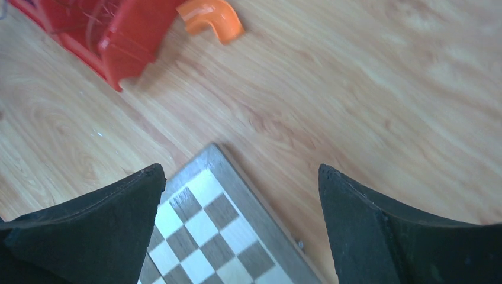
Input: left or right for the orange pipe elbow at x=203, y=13
Use a full sentence.
Output: To bring the tool in line with the orange pipe elbow at x=203, y=13, nudge it left.
Input: If the end effector travels 20 in straight along where it's pointed, does it stop short of the orange pipe elbow at x=203, y=13?
Output: no
Input: Report the depth value at the chessboard at x=220, y=242. Round it. Use a full sentence.
Output: From where the picture was taken, the chessboard at x=220, y=242 is about 11 in away.
Input: lateral offset of the chessboard at x=220, y=242 from the gripper fingers? Round it. Use a full sentence.
Output: The lateral move that lines the hand up with the chessboard at x=220, y=242 is 1 in left.
